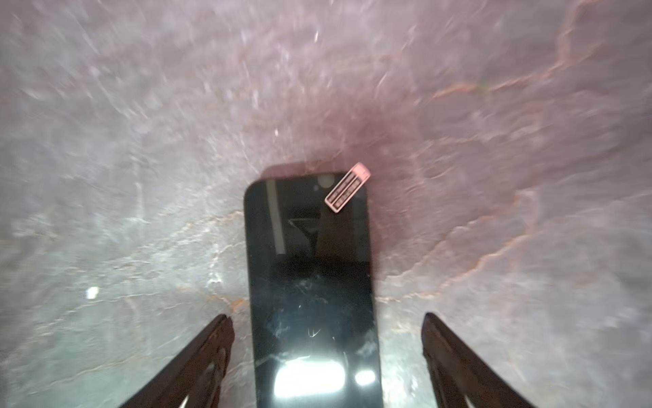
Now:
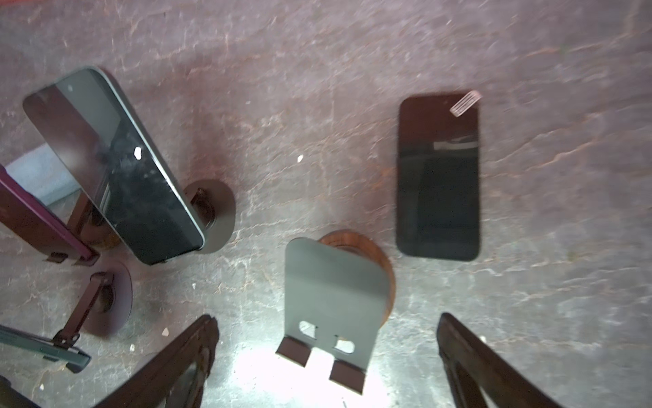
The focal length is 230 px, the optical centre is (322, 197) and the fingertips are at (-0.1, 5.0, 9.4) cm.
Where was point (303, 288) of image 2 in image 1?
out of view
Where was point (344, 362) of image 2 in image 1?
out of view
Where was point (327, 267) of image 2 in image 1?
out of view
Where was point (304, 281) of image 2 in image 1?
out of view
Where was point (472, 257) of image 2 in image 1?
out of view
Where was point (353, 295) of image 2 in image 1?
out of view
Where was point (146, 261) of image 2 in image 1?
out of view
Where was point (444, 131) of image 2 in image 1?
[319, 231]
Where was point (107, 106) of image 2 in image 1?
out of view
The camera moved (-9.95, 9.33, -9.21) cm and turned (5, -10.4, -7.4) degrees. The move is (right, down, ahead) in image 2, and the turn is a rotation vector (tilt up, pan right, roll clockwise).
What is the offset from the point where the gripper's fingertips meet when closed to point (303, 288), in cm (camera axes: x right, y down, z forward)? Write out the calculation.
Same point in image 1: out of view, so can't triangulate
Estimated depth ~ 15.4 cm
Right of the camera ~ -1.3 cm
Down from the camera ~ 5.7 cm
Offset = (right, down, depth) - fingertips = (-1.3, 5.7, 15.4) - (-0.1, 5.0, 9.4) = (-1.2, 0.7, 6.0) cm
Between the fingers? no
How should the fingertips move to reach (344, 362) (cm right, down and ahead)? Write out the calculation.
Same point in image 1: out of view, so can't triangulate
Estimated depth ~ 17.0 cm
Right of the camera ~ 1.7 cm
Down from the camera ~ 11.4 cm
Offset = (right, down, depth) - fingertips = (1.7, 11.4, 17.0) - (-0.1, 5.0, 9.4) = (1.8, 6.4, 7.6) cm
Between the fingers? no
